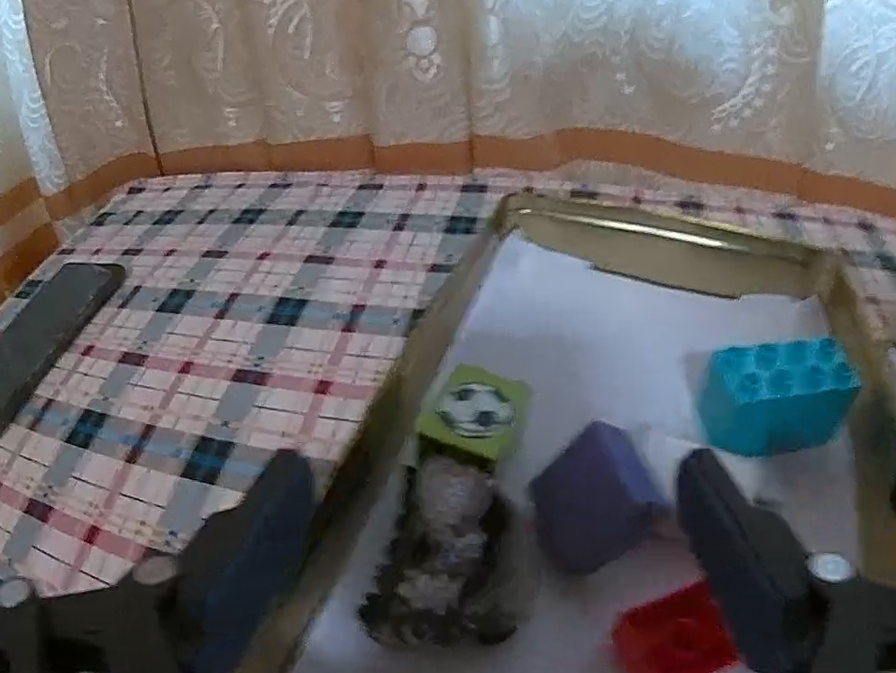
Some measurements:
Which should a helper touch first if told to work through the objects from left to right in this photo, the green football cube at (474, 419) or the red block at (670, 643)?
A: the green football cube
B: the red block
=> A: the green football cube
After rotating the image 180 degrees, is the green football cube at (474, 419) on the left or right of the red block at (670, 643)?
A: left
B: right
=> B: right
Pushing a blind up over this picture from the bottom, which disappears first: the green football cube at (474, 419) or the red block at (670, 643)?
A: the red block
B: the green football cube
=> A: the red block
